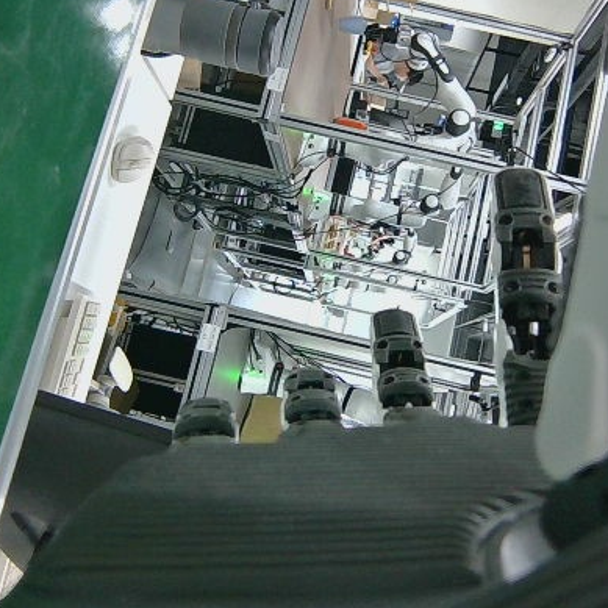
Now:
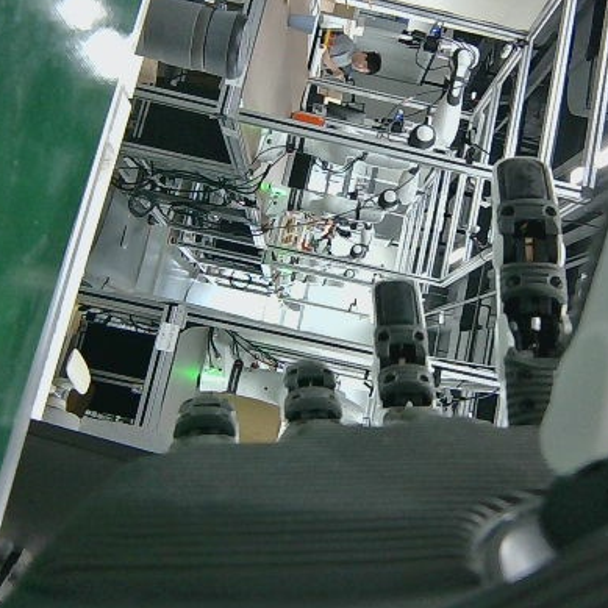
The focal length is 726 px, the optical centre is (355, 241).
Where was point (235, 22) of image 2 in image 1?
[267, 20]
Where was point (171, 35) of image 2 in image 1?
[206, 33]
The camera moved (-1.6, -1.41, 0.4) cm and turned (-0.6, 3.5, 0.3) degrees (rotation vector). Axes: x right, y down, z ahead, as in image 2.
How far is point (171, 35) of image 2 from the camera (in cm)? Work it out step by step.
In image 1: (206, 33)
Lens distortion: small
With the camera's turn undone = (206, 33) rotated by (0.6, -3.5, -0.3) degrees = (157, 23)
Parallax in x = 157 - 171 = -14 px
Pixels from centre = 157 - 355 = -198 px
Depth = (focal length · move right - pixels from centre · move ahead) / parallax = (726 · (-1.6) - (-198) · 0.4) / (-14) = (-1161.6 - (-79.2)) / (-14) = -1082.4 / (-14) = 77.3 cm
